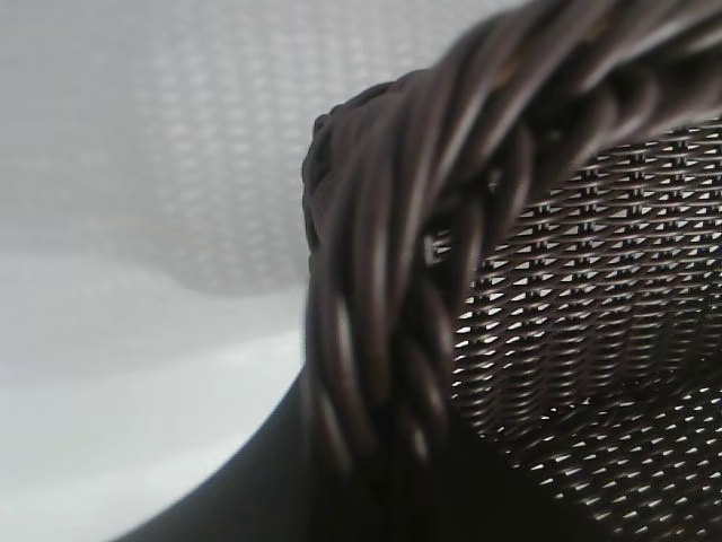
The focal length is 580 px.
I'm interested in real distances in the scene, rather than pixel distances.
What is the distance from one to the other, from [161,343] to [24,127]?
0.095 metres

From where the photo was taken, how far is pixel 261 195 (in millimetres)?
244

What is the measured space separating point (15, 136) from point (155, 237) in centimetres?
5.8

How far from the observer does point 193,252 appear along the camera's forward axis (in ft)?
0.776

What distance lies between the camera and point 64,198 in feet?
0.694

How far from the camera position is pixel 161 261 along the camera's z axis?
232 mm

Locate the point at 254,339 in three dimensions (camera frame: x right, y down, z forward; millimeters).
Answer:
(-50, 36, 257)

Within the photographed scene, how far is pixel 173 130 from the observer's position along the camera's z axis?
0.730 ft

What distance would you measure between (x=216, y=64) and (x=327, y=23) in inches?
1.96

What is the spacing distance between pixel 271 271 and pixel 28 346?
95 mm

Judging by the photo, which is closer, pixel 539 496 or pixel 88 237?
pixel 539 496

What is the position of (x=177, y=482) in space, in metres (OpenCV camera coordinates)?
(-0.084, 0.099, 0.258)

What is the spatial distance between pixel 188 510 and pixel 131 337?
18.5cm

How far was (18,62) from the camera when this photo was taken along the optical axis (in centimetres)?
19.6

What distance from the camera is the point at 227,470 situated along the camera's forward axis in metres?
0.076

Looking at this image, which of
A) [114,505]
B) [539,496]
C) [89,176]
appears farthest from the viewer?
[114,505]

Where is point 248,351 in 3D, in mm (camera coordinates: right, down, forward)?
(-53, 42, 258)

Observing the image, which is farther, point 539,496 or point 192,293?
point 192,293

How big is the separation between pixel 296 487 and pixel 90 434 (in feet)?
0.653

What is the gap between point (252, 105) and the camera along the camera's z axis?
233 mm

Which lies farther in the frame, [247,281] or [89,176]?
[247,281]

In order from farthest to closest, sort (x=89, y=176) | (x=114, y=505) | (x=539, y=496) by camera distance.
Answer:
(x=114, y=505)
(x=89, y=176)
(x=539, y=496)

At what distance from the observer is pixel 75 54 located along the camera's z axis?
0.203 m
